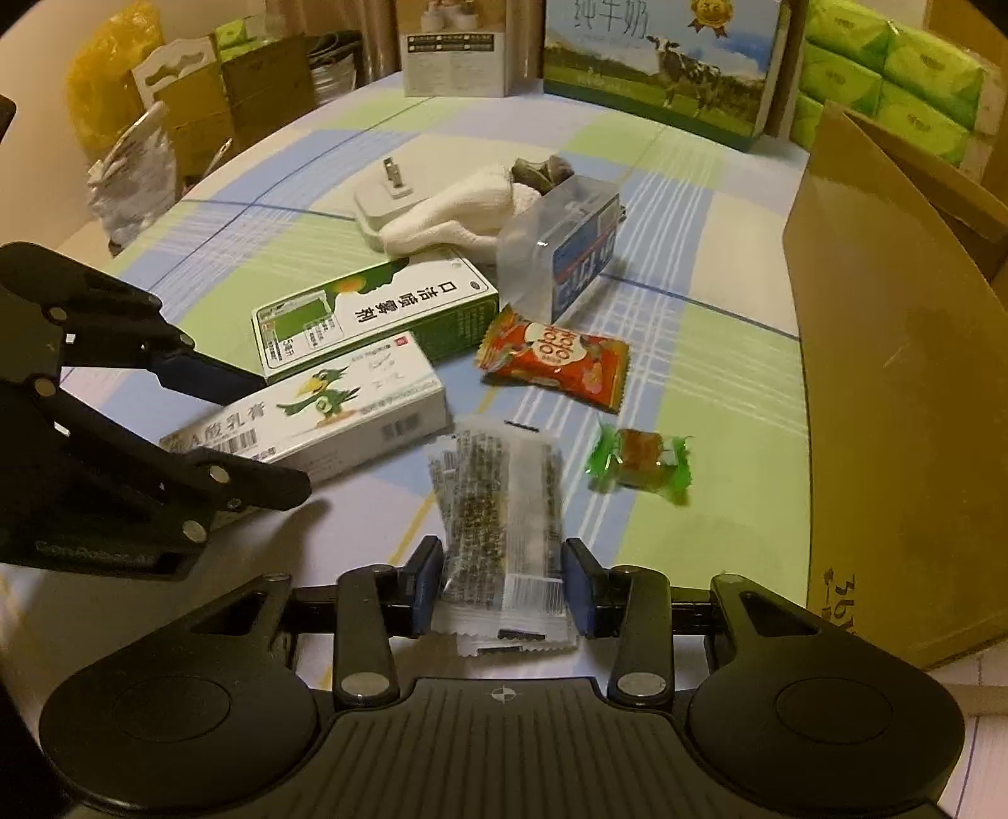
<question>Would getting the brown cardboard box at (894, 504) to the packet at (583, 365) involve moving it closer to the camera or farther from the camera?</question>
<answer>Farther.</answer>
<question>Given the packet, is the brown cardboard box at (894, 504) left or right of it in the image?</question>
<answer>Right.</answer>
<question>If you start at the brown cardboard box at (894, 504) and move toward the packet in the picture, do you go down or up?</question>
<answer>Up.</answer>
